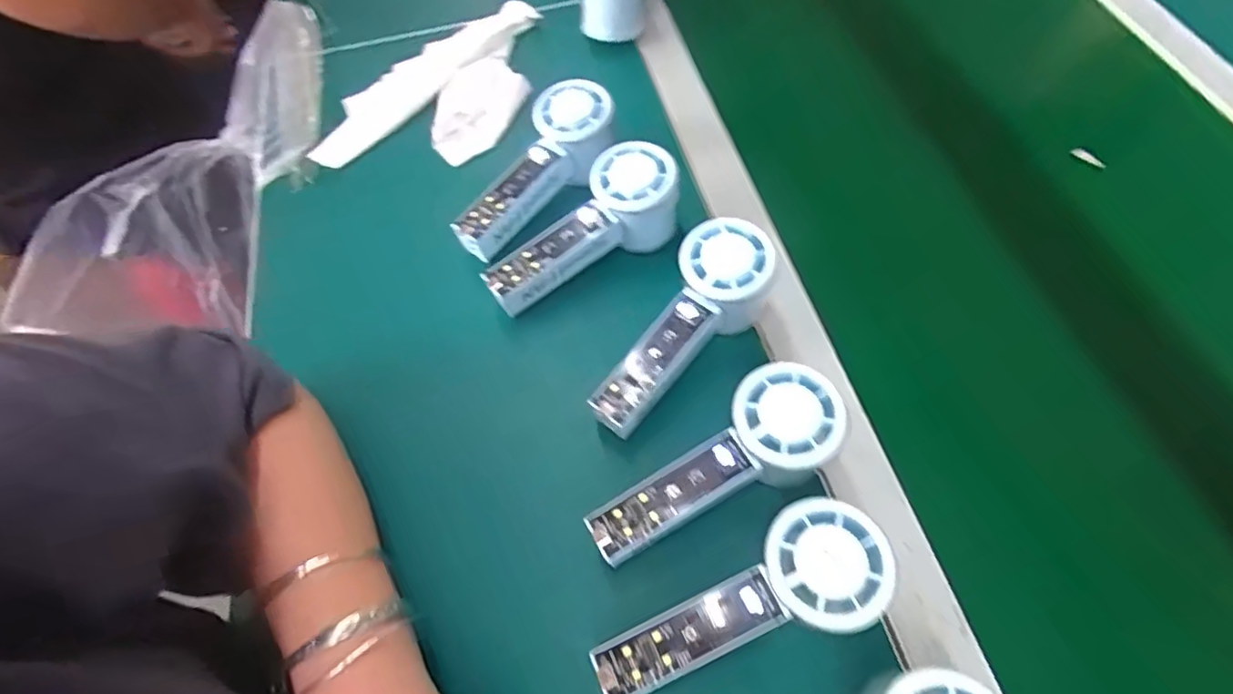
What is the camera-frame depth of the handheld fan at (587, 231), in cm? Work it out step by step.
Opposite edges: (512, 317), (673, 157)
True size across the line of sight ≈ 15.8 cm
Size in pixels = √((673 − 512)² + (317 − 157)²) = 227 px
Focal length ≈ 600 px
Distance from the camera = focal length × true size / size in pixels = 600 × 15.8 / 227 = 41.8 cm
